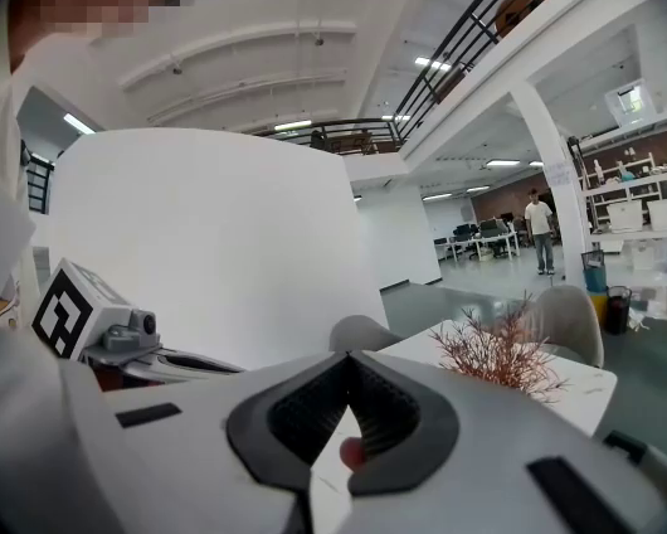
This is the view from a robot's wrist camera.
depth check: the spot at pixel (468, 221) vs the spot at pixel (238, 224), which is farther
spot at pixel (468, 221)
Looking at this photo, what's the depth of the spot at pixel (307, 193), in cm?
142
Please estimate how far the spot at pixel (468, 221) lies from the spot at pixel (307, 193). Give it in cm.
624
In this photo, does the spot at pixel (331, 239) lie less than 190 centimetres from the point the shot was taken from? Write 1 for yes and 0 for no.
1
Is the spot at pixel (203, 117) more in the foreground than the spot at pixel (520, 278)? Write 1 for yes and 0 for no.
0
What's the depth to the spot at pixel (254, 98), in cm?
411
